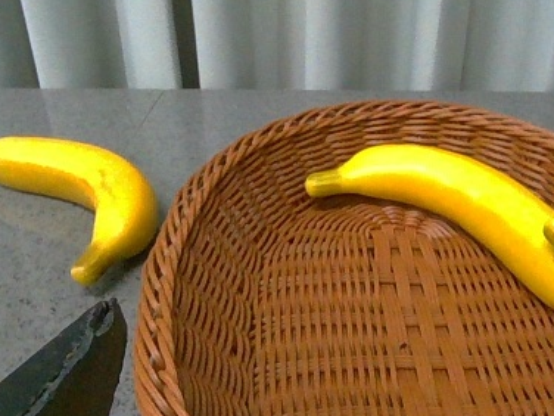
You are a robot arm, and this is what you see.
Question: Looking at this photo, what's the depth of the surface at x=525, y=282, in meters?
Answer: 0.315 m, roughly.

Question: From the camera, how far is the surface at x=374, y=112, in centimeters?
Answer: Approximately 39.7 cm.

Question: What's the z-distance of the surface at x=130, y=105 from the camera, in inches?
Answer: About 23.2 in.

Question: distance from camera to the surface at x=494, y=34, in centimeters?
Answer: Around 61.6 cm.

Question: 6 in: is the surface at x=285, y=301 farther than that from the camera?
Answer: Yes.

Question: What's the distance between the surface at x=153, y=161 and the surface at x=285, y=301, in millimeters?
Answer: About 215 mm apart.

